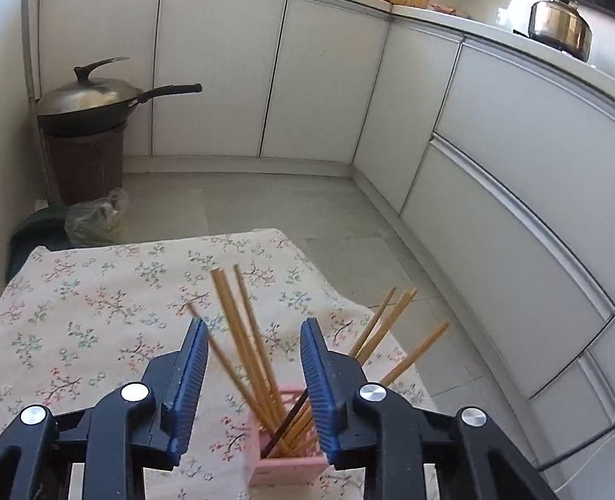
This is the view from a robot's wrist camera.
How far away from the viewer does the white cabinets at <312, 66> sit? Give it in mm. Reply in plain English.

The range from the camera to the white cabinets at <312, 66> is 1083 mm.

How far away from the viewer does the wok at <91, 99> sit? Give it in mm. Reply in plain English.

The range from the camera to the wok at <91, 99> is 657 mm.

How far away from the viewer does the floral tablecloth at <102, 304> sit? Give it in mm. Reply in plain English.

The range from the camera to the floral tablecloth at <102, 304> is 398 mm.

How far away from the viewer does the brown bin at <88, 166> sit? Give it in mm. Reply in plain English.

The range from the camera to the brown bin at <88, 166> is 769 mm.

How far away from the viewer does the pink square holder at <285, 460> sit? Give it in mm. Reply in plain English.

The range from the camera to the pink square holder at <285, 460> is 233 mm.

